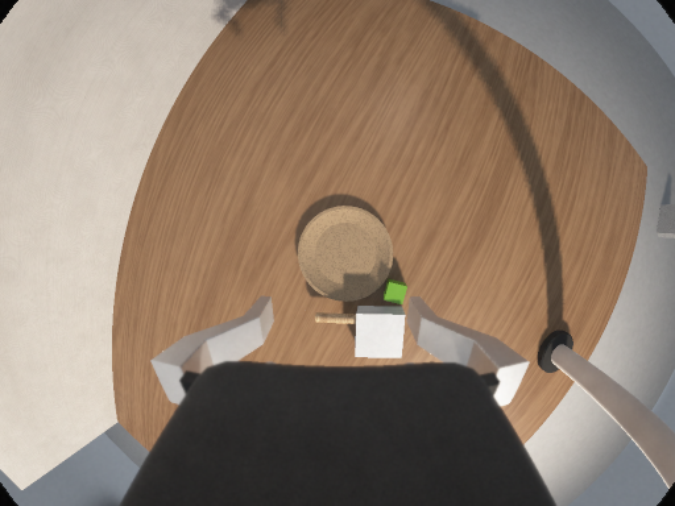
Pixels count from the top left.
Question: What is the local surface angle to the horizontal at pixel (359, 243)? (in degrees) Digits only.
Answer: 0

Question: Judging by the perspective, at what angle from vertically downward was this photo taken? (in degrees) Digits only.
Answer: 10

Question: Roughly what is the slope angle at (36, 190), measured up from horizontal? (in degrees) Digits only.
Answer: 90

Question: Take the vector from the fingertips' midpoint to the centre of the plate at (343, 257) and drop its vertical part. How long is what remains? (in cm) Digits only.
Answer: 2.9

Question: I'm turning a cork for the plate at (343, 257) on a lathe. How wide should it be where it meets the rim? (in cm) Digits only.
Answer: 13.9

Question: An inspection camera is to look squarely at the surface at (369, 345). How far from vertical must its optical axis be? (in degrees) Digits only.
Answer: 0

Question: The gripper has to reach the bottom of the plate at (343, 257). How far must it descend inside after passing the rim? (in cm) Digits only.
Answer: 1.0

